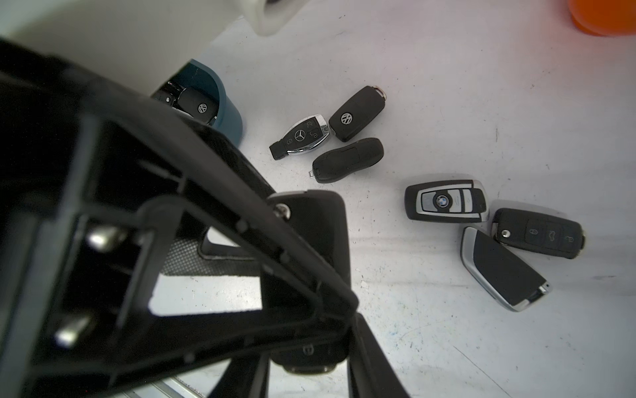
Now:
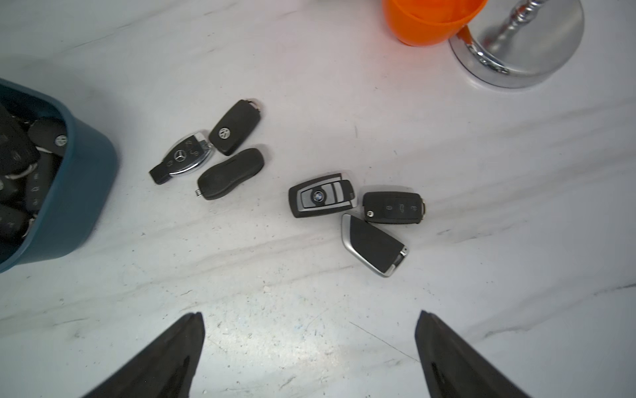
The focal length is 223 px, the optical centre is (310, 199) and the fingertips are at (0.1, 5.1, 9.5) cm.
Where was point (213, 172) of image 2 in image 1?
[330, 156]
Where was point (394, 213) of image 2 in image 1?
[539, 239]
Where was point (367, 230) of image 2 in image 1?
[497, 251]
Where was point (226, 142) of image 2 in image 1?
[347, 127]
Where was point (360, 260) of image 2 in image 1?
[481, 283]
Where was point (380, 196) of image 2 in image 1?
[524, 215]
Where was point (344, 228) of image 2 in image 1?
[466, 242]
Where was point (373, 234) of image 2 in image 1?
[505, 259]
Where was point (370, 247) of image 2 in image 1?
[498, 272]
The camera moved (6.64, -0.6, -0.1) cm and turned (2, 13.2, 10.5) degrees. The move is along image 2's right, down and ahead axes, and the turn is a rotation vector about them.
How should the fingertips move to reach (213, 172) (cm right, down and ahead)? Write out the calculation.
Match in image 1: (330, 156)
Lens distortion: small
Corrected for the turn = (330, 156) rotated by (-2, -13.2, -10.5) degrees = (271, 165)
Parallax in x = 271 − 213 = 58 px
Pixels from centre = 271 − 310 = -39 px
Depth = (focal length × move right − pixels from centre × move ahead) / parallax = (223 × 6.64 − (-39) × (-0.1)) / 58 = (1480.72 − 3.9) / 58 = 1476.82 / 58 = 25.5 cm
Right of the camera ≈ -11.0 cm
Down from the camera ≈ -2.8 cm
From the fingertips = (right, down, depth) − fingertips = (-11.0, -2.8, 25.5) − (0.1, 5.1, 9.5) = (-11.1, -7.9, 16.0) cm
Is that point where the fingertips would close? no
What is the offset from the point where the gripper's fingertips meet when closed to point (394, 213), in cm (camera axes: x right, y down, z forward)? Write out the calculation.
Match in image 1: (539, 239)
Lens distortion: small
Corrected for the turn = (539, 239) rotated by (-2, -13.2, -10.5) degrees = (456, 208)
Parallax in x = 456 − 394 = 62 px
Pixels from centre = 456 − 310 = 146 px
Depth = (focal length × move right − pixels from centre × move ahead) / parallax = (223 × 6.64 − 146 × (-0.1)) / 62 = (1480.72 − (-14.6)) / 62 = 1495.32 / 62 = 24.1 cm
Right of the camera = (x − centre x) × depth / focal length = (394 − 310) × 24.1 / 223 = 9.1 cm
Down from the camera = (y − centre y) × depth / focal length = (213 − 199) × 24.1 / 223 = 1.5 cm
From the fingertips = (right, down, depth) − fingertips = (9.1, 1.5, 24.1) − (0.1, 5.1, 9.5) = (9.0, -3.6, 14.6) cm
Is that point where the fingertips would close? no
